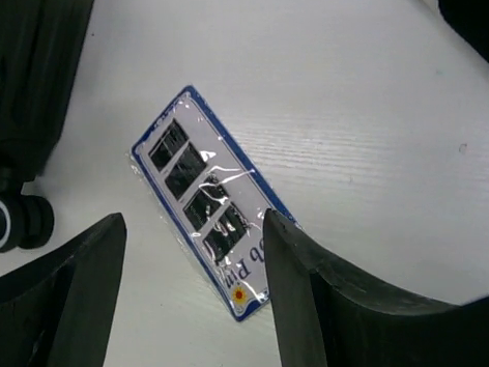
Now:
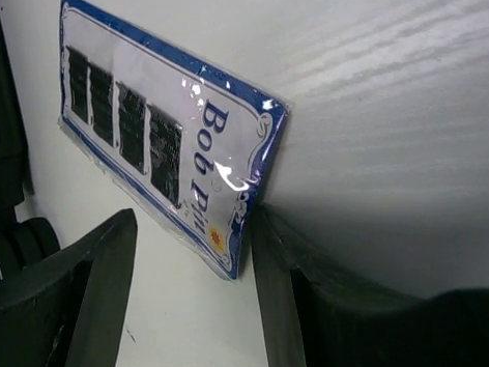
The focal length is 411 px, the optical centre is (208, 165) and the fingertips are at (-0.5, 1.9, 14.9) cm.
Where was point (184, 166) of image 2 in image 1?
[240, 248]
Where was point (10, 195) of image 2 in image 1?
[28, 172]
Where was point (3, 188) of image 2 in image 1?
[27, 165]
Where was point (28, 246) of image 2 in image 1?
[32, 218]
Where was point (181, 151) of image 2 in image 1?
[242, 239]
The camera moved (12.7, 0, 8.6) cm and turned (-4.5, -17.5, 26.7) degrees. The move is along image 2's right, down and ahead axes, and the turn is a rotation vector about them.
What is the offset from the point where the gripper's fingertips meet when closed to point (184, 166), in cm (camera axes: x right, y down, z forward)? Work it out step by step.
Match in image 1: (240, 248)
Lens distortion: small
With the camera's turn undone = (240, 248) rotated by (4.5, 17.5, -26.7) degrees = (398, 166)
Disparity in x = 398 - 184 = 214 px
Pixels from centre = 398 - 208 = 190 px
Depth = (focal length * move right - pixels from centre * move ahead) / disparity = (411 * 12.7 - 190 * 8.6) / 214 = (5219.7 - 1634) / 214 = 3585.7 / 214 = 16.8 cm
Right of the camera = (x - centre x) * depth / focal length = (184 - 208) * 16.8 / 411 = -1.0 cm
Down from the camera = (y - centre y) * depth / focal length = (166 - 165) * 16.8 / 411 = 0.0 cm
From the fingertips = (right, down, depth) - fingertips = (-1.0, 0.0, 16.8) - (-0.5, 1.9, 14.9) = (-0.5, -1.9, 1.9) cm
Would closing now pinch that exact spot? no
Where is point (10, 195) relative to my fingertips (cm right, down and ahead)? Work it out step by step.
Match in image 1: (28, 172)
Lens distortion: small
With the camera's turn undone = (28, 172) rotated by (4.5, 17.5, -26.7) degrees = (173, 188)
Disparity in x = 173 - 10 = 163 px
Pixels from centre = 173 - 208 = -35 px
Depth = (focal length * move right - pixels from centre * move ahead) / disparity = (411 * 12.7 - (-35) * 8.6) / 163 = (5219.7 - (-301)) / 163 = 5520.7 / 163 = 33.9 cm
Right of the camera = (x - centre x) * depth / focal length = (10 - 208) * 33.9 / 411 = -16.3 cm
Down from the camera = (y - centre y) * depth / focal length = (195 - 165) * 33.9 / 411 = 2.5 cm
From the fingertips = (right, down, depth) - fingertips = (-16.3, 2.5, 33.9) - (-0.5, 1.9, 14.9) = (-15.8, 0.6, 19.0) cm
Would closing now pinch that exact spot? no
